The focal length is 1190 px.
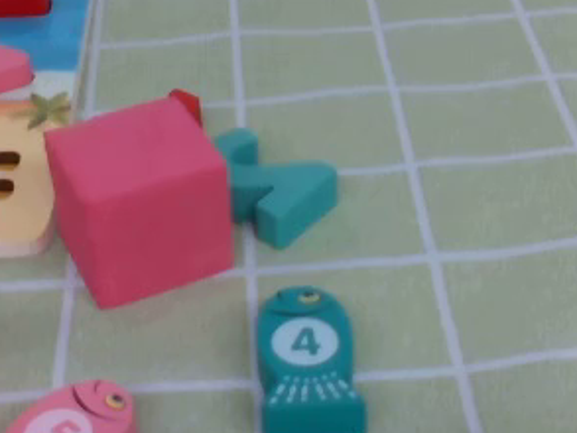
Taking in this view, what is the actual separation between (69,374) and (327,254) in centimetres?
7.8

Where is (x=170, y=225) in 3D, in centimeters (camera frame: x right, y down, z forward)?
(-3.0, 0.2, 29.8)

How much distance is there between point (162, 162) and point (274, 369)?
6.0 centimetres

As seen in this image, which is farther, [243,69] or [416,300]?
[243,69]

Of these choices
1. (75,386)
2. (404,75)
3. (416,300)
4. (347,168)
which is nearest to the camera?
(75,386)

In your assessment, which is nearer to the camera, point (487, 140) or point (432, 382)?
point (432, 382)

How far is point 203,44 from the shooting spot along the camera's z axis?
41.2cm

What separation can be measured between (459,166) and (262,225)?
0.067 meters

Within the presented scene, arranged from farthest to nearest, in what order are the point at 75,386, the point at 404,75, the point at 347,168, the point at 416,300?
the point at 404,75 → the point at 347,168 → the point at 416,300 → the point at 75,386

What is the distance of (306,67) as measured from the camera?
0.399 metres

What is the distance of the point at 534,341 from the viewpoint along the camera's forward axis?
0.297m

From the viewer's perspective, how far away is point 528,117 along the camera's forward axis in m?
0.375

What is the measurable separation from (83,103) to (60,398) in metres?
0.142

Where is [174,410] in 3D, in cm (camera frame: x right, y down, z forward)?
(-2.7, 4.6, 27.9)

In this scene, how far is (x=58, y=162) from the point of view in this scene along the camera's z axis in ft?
0.977

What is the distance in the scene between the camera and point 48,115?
36.9 cm

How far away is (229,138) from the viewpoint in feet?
1.136

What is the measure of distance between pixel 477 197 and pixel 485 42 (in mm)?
87

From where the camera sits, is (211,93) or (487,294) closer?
(487,294)

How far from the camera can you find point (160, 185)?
0.289 metres

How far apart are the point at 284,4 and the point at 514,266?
156 mm

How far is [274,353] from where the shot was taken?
0.276m

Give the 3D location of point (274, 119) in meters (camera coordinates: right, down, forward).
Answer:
(-0.004, -0.031, 0.375)
